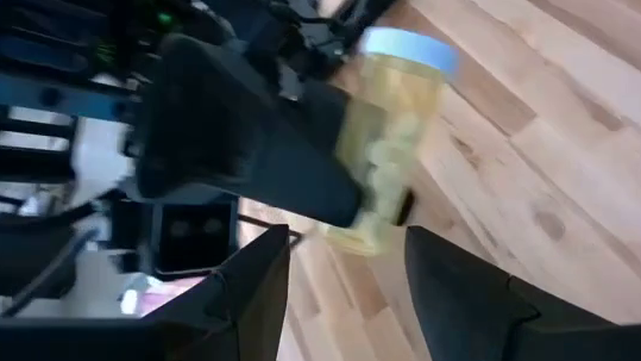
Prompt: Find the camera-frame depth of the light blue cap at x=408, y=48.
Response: Around 9.9 cm.

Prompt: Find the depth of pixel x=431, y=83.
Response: Around 10.3 cm.

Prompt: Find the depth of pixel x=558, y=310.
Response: Around 6.2 cm.

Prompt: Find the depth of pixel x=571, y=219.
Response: Around 37.2 cm.

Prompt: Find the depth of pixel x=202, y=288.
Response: Around 6.8 cm.

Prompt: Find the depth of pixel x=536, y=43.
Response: Around 43.8 cm.

